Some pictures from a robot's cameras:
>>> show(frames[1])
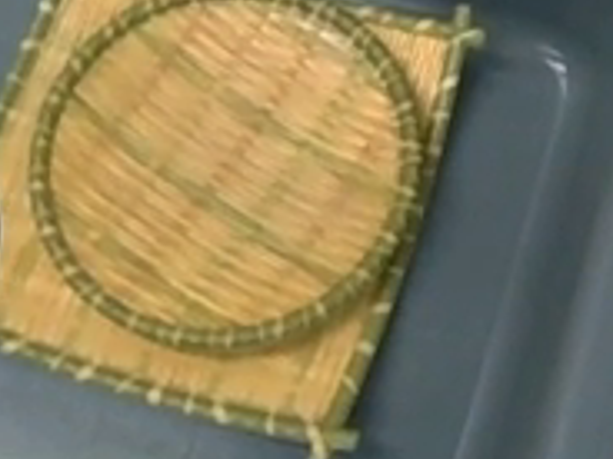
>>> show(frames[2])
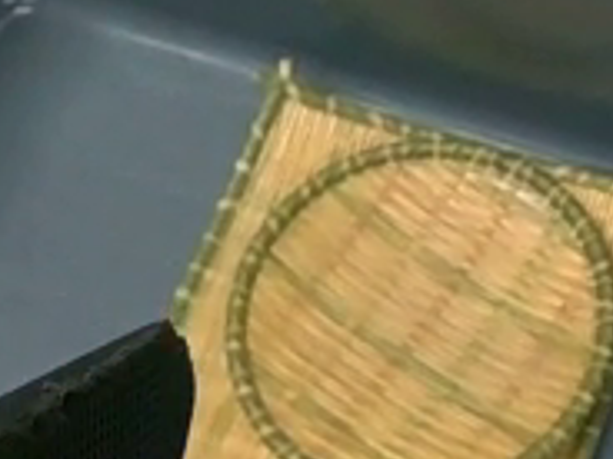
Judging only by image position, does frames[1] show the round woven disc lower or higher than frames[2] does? higher
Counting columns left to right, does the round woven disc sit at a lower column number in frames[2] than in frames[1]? no
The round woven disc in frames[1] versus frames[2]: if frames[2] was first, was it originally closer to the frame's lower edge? yes
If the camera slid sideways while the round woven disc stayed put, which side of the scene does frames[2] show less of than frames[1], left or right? right
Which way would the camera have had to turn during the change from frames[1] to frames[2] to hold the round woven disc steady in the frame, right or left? right
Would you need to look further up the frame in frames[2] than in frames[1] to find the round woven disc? no
